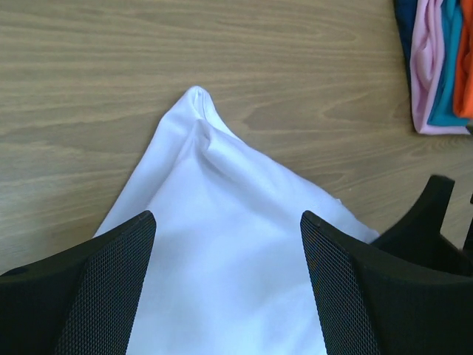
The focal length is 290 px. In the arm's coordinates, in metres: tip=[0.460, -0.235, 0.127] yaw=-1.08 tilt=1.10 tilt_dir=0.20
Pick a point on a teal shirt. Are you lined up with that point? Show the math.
Teal shirt: at (449, 67)
Going straight down, the gripper lands at: (175, 220)
Gap right in the image ≈ 0.331 m
Gap up in the image ≈ 0.191 m
Image right, in the arm's axes = (cos(yaw), sin(yaw)) = (cos(-1.08), sin(-1.08)) = (0.471, -0.882)
Image up, in the arm's axes = (-sin(yaw), cos(yaw)) = (0.882, 0.471)
Move = gap right × image right + gap up × image up = 0.331 × (0.471, -0.882) + 0.191 × (0.882, 0.471) = (0.324, -0.202) m
Target = tip + move = (0.460, -0.235) + (0.324, -0.202) = (0.784, -0.437) m
Length of the move = √(0.324² + (-0.202)²) = 0.382 m
Lined up (within 0.02 m)? 0.382 ≥ 0.02, so no
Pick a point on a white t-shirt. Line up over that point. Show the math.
White t-shirt: at (222, 251)
Going straight down, the gripper lands at: (175, 220)
Gap right in the image ≈ 0.039 m
Gap up in the image ≈ -0.025 m
Image right, in the arm's axes = (cos(yaw), sin(yaw)) = (cos(-1.08), sin(-1.08)) = (0.471, -0.882)
Image up, in the arm's axes = (-sin(yaw), cos(yaw)) = (0.882, 0.471)
Move = gap right × image right + gap up × image up = 0.039 × (0.471, -0.882) + (-0.025) × (0.882, 0.471) = (-0.004, -0.046) m
Target = tip + move = (0.460, -0.235) + (-0.004, -0.046) = (0.456, -0.281) m
Length of the move = √((-0.004)² + (-0.046)²) = 0.046 m
Lined up before the move (within 0.02 m)? 0.046 ≥ 0.02, so no
